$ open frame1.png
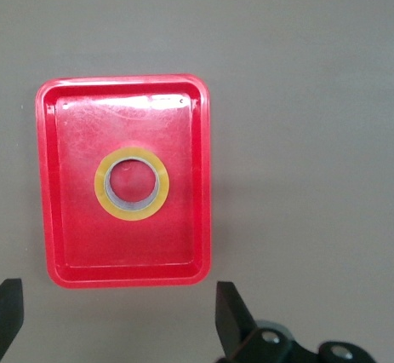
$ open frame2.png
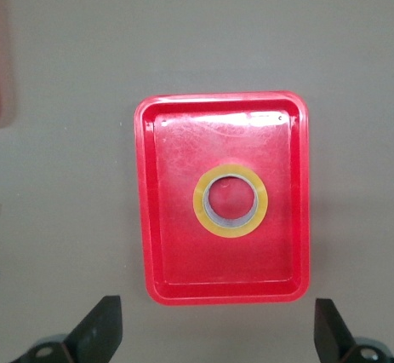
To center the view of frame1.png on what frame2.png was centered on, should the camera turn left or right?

Left.

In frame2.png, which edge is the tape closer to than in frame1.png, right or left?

Right.

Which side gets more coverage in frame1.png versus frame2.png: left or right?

Right.

